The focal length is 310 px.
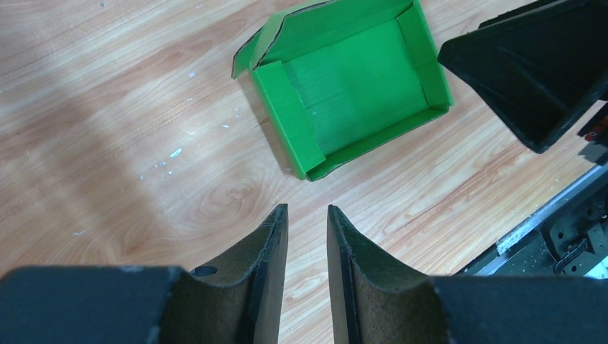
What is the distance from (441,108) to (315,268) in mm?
158

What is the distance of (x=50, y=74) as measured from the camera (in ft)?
0.61

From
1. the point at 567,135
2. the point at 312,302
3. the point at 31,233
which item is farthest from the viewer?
the point at 567,135

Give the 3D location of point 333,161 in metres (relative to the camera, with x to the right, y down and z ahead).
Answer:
(0.017, -0.010, 0.221)

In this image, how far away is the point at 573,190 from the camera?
301mm

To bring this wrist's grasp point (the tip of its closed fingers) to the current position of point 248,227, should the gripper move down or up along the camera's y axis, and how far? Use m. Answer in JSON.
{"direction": "down", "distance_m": 0.021}

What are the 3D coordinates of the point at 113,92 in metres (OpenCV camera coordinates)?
(-0.125, -0.053, 0.196)

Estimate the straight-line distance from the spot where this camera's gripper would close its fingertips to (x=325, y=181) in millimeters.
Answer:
90

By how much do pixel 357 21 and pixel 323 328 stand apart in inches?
9.16

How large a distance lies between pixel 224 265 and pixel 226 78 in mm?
166

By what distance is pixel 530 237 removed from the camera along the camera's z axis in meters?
0.29

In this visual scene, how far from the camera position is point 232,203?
0.22m

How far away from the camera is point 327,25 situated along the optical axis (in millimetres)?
193

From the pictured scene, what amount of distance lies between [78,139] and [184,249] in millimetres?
97

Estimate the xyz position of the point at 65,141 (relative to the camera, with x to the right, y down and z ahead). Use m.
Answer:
(-0.153, -0.021, 0.192)

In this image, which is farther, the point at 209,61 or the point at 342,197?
the point at 342,197

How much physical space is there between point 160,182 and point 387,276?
7.20 inches

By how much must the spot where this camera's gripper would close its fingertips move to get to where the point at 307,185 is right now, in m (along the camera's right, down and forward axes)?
(0.000, -0.010, 0.085)

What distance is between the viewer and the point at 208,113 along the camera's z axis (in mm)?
212

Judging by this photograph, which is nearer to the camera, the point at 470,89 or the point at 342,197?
the point at 342,197

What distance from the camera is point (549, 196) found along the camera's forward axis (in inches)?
11.65

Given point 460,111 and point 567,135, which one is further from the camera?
point 567,135

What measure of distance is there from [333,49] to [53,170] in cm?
20.2

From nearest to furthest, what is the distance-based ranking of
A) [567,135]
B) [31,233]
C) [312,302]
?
[31,233] → [312,302] → [567,135]

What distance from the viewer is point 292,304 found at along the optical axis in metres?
0.24

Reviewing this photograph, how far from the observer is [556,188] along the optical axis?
0.974 ft

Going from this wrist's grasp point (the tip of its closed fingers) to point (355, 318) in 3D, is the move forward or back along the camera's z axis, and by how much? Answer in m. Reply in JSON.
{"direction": "back", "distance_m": 0.091}
